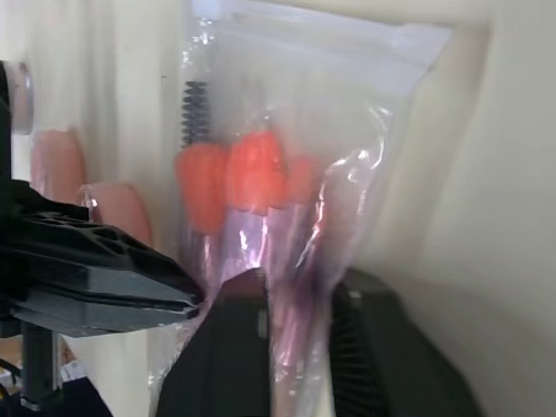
What's the distance from my viewpoint to pixel (377,346)? (Unit: inches) Roughly is fine. Tell me briefly.

About 3 inches from the camera.

Estimate the real-world distance between pixel (278,223) and pixel (263,112). (Unit: inches) Roughly is fine. Answer in a sentence.

That's roughly 1 inch.

Please determine how far apart pixel (421,79) and pixel (11,249) are. (Unit: inches) Roughly is fine. Answer in a sentence.

My estimate is 5 inches.

Please identify which of pixel (421,79) and pixel (278,223) is nearest the camera. Answer in a sentence.

Pixel (421,79) is closer to the camera.

Where along the depth axis is pixel (137,300), counting from the camera? (Unit: inches) Roughly is fine. Answer in a sentence.

I'd say 5 inches.

Find the distance between pixel (137,300) and pixel (305,236). (Unit: inches) Roughly is fine. Tell me briefly.

Roughly 2 inches in a straight line.

Give me the depth of pixel (305,236). (Unit: inches) Roughly is fine. Answer in a sentence.

The depth is 4 inches.

Is it pixel (263,112) or pixel (11,249) that's farther from the camera? Answer in a sentence.

Pixel (11,249) sits farther back.

